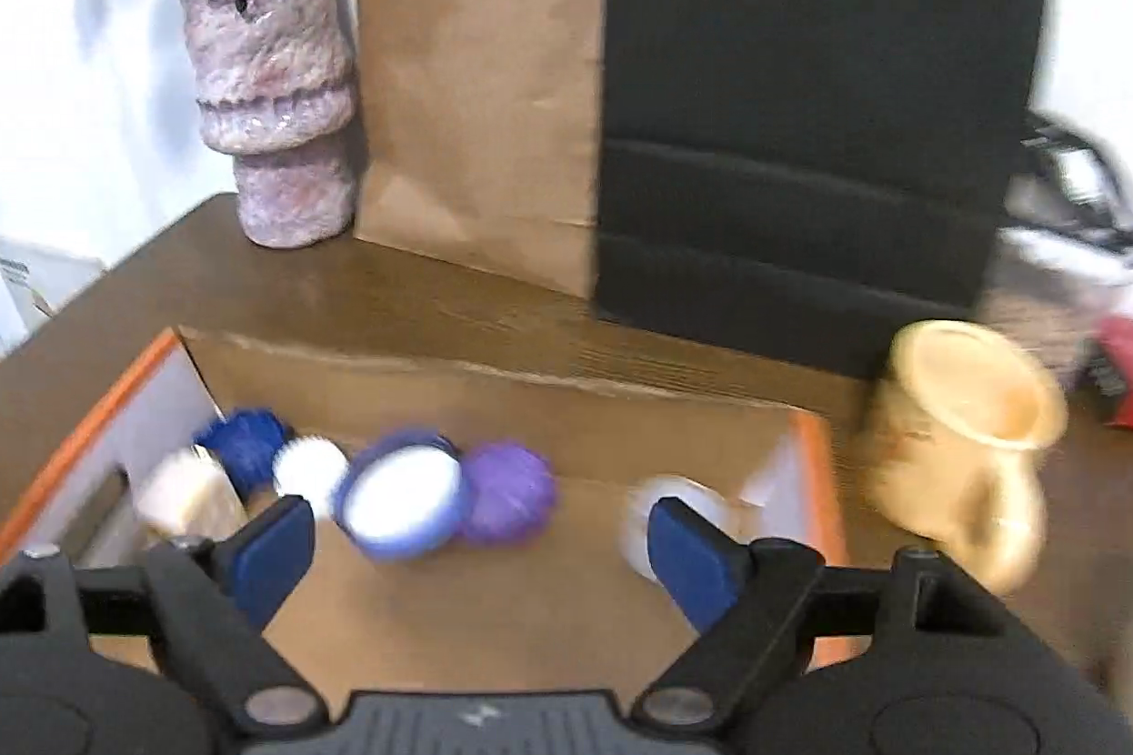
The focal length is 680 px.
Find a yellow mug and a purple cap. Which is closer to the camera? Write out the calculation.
Yellow mug: at (960, 438), depth: about 25.1 cm
Purple cap: at (510, 490), depth: about 30.6 cm
Compare the depths: 25.1 < 30.6
Answer: yellow mug
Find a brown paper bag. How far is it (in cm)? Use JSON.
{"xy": [483, 84], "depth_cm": 43.5}
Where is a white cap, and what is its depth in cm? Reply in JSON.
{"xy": [310, 470], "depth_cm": 33.5}
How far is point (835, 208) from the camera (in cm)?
34.3
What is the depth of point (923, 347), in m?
0.29
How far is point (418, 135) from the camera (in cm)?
48.9
